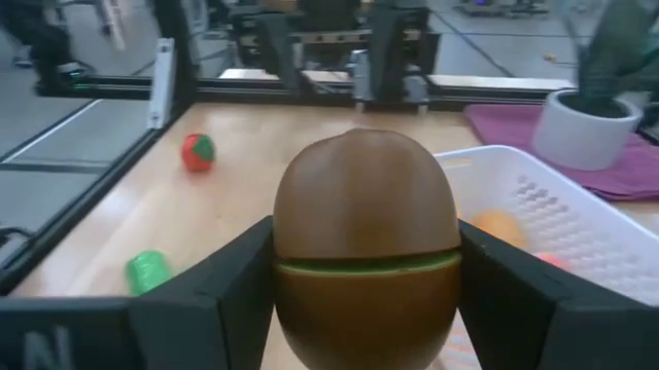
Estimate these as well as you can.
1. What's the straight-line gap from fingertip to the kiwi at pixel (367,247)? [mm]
33 mm
